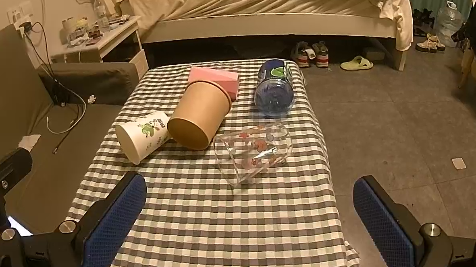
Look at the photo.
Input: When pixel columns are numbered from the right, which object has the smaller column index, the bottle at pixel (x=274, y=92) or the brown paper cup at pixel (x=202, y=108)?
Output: The bottle.
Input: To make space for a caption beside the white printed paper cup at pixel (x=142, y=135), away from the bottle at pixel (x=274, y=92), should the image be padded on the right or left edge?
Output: Left.
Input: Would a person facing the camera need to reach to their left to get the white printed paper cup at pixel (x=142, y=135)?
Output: No.
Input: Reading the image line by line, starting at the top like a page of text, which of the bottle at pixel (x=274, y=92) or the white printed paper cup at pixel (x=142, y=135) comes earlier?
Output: The bottle.
